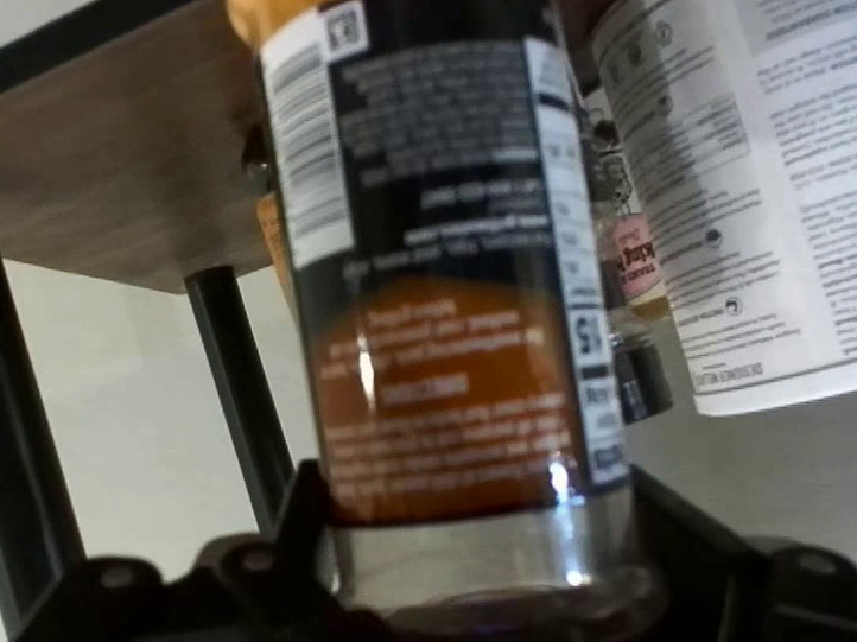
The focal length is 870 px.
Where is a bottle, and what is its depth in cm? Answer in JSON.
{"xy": [417, 87], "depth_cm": 12.2}
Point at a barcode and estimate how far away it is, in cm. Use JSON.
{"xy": [300, 99], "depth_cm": 13.0}
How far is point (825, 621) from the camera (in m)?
0.103
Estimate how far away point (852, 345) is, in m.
0.250
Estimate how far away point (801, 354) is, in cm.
26.1
